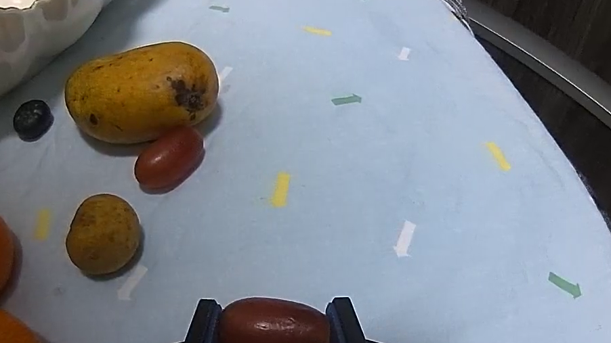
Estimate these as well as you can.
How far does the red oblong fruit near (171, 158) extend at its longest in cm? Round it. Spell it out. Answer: Three centimetres
